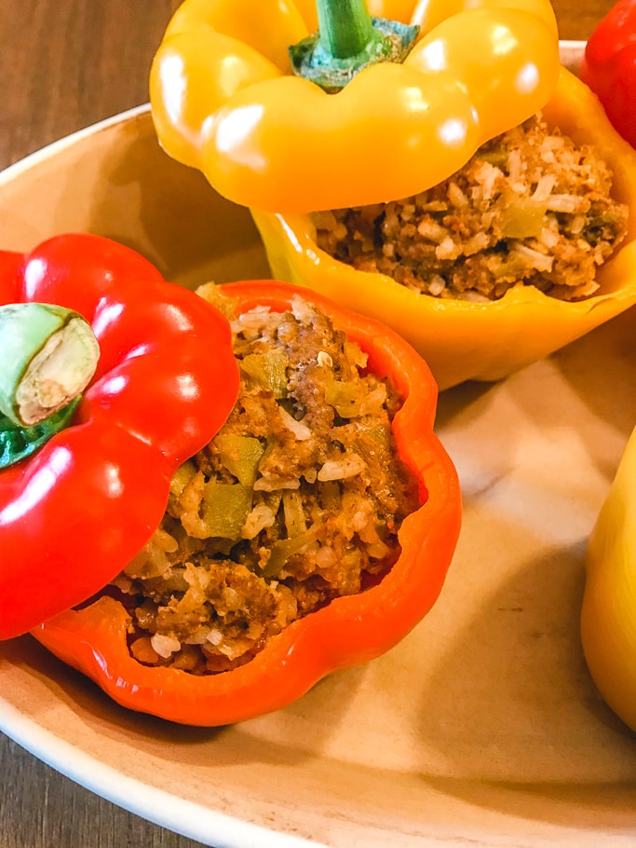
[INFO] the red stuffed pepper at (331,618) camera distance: 226 mm
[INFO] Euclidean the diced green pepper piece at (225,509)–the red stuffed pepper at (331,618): 28 mm
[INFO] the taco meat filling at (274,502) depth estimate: 229 mm
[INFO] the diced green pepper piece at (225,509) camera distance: 225 mm
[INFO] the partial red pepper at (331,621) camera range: 226 mm
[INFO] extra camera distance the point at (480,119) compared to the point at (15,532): 53 mm
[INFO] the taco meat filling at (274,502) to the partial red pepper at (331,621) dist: 25 mm
